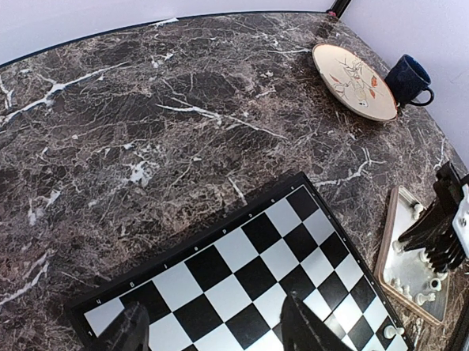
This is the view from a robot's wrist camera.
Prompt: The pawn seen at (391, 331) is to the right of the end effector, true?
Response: Yes.

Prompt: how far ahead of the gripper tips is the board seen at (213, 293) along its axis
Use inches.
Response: Approximately 3.6 inches.

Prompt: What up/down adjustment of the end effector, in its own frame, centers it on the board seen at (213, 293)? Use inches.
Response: 3.7 inches down.

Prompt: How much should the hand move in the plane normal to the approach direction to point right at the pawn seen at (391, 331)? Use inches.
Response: 7.9 inches right, 6.6 inches down.

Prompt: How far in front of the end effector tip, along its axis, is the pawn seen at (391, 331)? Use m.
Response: Approximately 0.066 meters.

